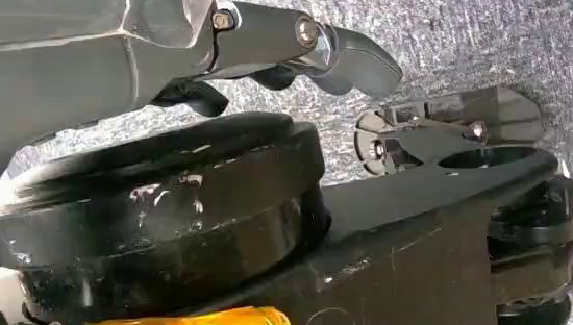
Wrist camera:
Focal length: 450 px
Q: Report the point-to-point distance between the point at (174, 228) and the point at (468, 266).
A) 12 cm
B) 8 cm
A: B
Q: how far away is the point at (423, 42) from the point at (334, 236)
A) 15 cm
B) 29 cm
A: B
Q: When you look at this photo, can you tell me which of the two, the point at (423, 42) or the point at (250, 320), is positioned farther away from the camera that took it?
A) the point at (423, 42)
B) the point at (250, 320)
A: A
Q: The point at (419, 255) — depth?
A) 7 cm
B) 4 cm
C) 11 cm
A: C
Q: What's farther from the viewpoint: the point at (543, 282) or the point at (334, 236)?
A) the point at (334, 236)
B) the point at (543, 282)
A: B
